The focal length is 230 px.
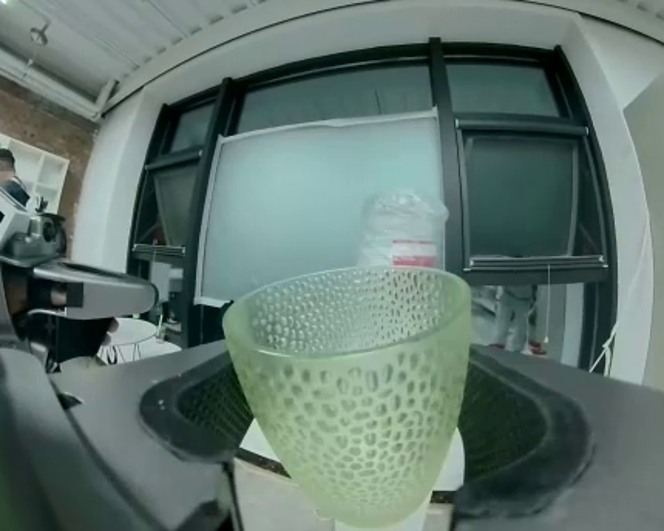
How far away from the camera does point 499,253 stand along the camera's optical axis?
111.4 centimetres

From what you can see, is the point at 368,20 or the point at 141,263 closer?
the point at 368,20

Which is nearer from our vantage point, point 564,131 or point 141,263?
point 564,131

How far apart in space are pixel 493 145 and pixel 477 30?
824mm

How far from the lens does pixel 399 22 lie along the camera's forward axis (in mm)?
977

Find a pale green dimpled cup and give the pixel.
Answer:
[355, 391]

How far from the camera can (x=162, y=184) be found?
1925 mm

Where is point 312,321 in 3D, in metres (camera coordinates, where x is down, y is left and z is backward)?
(0.026, 0.009, -0.109)

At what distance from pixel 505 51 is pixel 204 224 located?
8.260ft

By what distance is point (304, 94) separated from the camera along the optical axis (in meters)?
1.521

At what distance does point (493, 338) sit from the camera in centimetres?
144.1

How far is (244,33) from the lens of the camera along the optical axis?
1.224 m

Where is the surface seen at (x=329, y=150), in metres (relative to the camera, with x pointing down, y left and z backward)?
(-0.716, 0.024, -1.354)

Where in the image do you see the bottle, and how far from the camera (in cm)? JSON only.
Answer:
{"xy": [402, 227], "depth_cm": 61.0}

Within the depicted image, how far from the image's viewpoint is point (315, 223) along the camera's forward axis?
1383 mm

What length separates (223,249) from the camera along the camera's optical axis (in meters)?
1.611

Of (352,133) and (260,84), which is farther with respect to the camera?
(260,84)

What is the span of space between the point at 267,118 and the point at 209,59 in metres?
0.757

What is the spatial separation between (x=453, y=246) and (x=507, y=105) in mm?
1074
